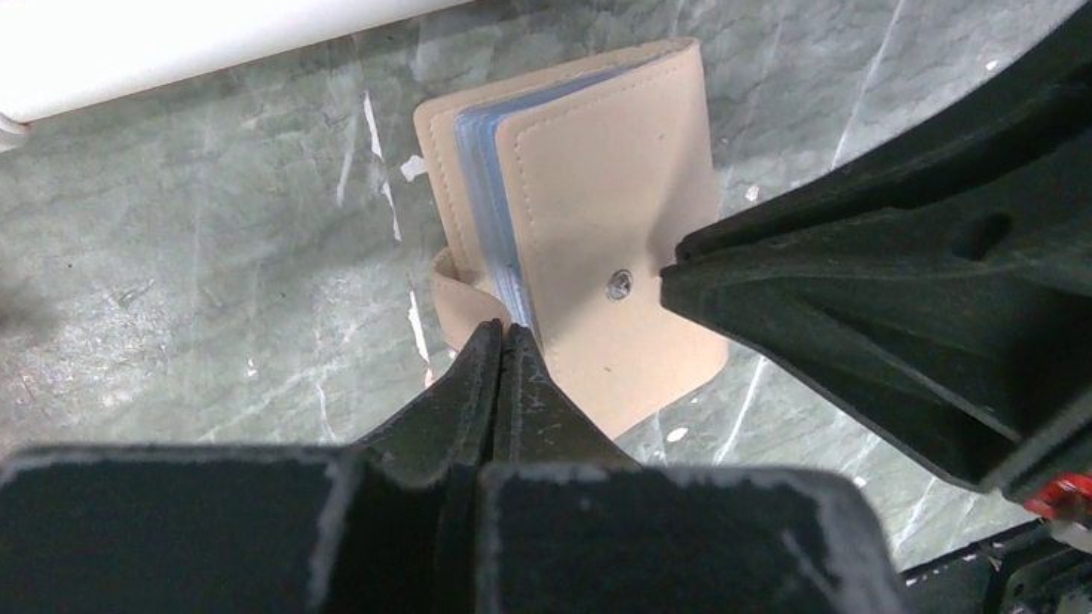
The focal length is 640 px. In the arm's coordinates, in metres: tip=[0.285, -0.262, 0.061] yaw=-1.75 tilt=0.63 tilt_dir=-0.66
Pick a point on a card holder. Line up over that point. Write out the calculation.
Card holder: pixel (603, 152)
Spot straight below the gripper: (476, 287)
Error right in the image ≈ 0.027 m
Error up in the image ≈ 0.040 m
Image right, in the arm's axes = (cos(yaw), sin(yaw)) = (cos(-1.75), sin(-1.75)) = (-0.178, -0.984)
Image up, in the arm's axes = (-sin(yaw), cos(yaw)) = (0.984, -0.178)
Move = error right × image right + error up × image up = 0.027 × (-0.178, -0.984) + 0.040 × (0.984, -0.178) = (0.035, -0.034) m
Goal = tip + move = (0.285, -0.262) + (0.035, -0.034) = (0.320, -0.296) m
Distance to move = √(0.035² + (-0.034)²) = 0.049 m
Already lined up (within 0.02 m)? 0.049 ≥ 0.02, so no
